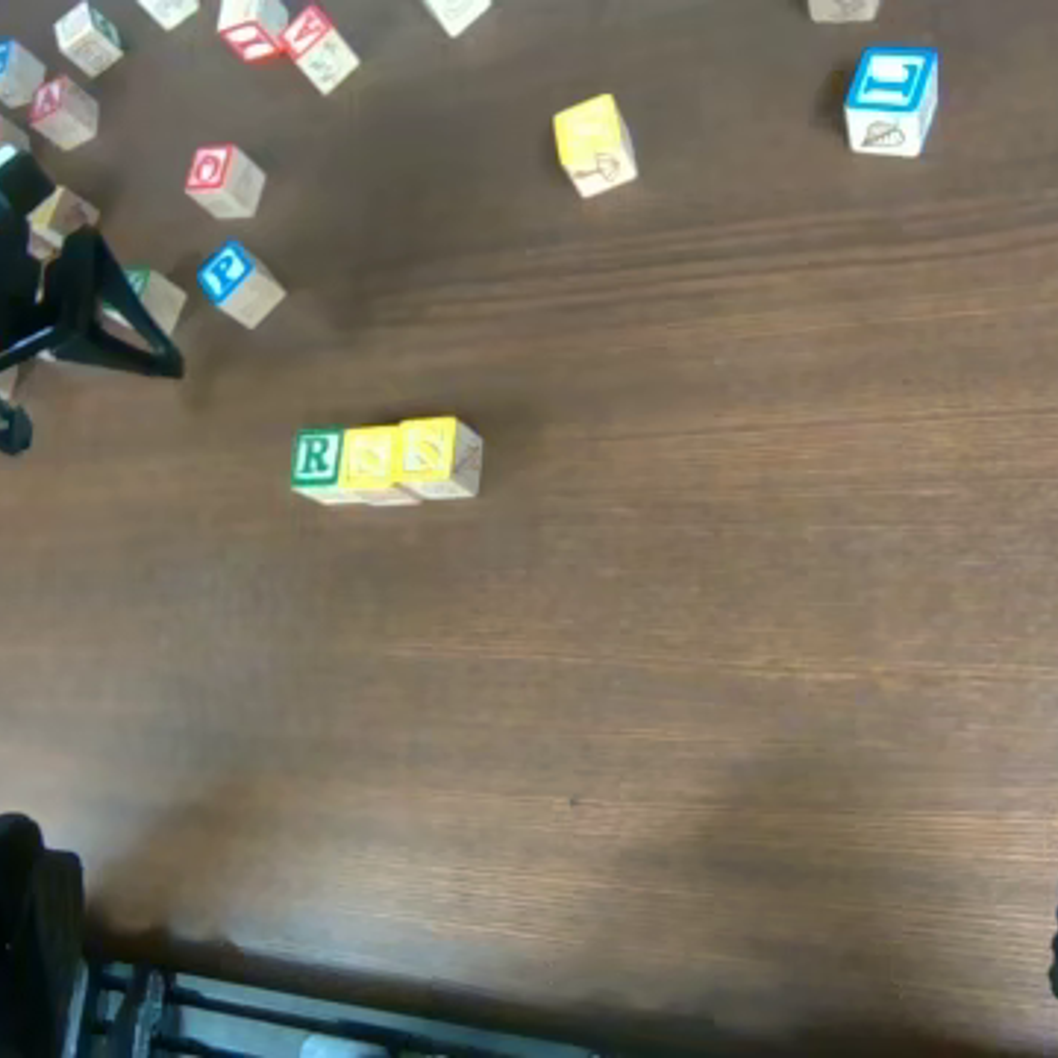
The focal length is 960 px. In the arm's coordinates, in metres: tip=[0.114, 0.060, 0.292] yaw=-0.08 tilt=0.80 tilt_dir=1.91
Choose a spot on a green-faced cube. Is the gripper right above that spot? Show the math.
Green-faced cube: at (321, 442)
Going straight down, the gripper lands at: (835, 827)
Error right in the image ≈ -0.229 m
Error up in the image ≈ 0.183 m
Image right, in the arm's axes = (cos(yaw), sin(yaw)) = (cos(-0.08), sin(-0.08)) = (0.997, -0.080)
Image up, in the arm's axes = (-sin(yaw), cos(yaw)) = (0.080, 0.997)
Move = error right × image right + error up × image up = -0.229 × (0.997, -0.080) + 0.183 × (0.080, 0.997) = (-0.214, 0.201) m
Goal = tip + move = (0.114, 0.060) + (-0.214, 0.201) = (-0.100, 0.261) m
Length of the move = √((-0.214)² + 0.201²) = 0.294 m
Lined up (within 0.02 m)? 0.294 ≥ 0.02, so no
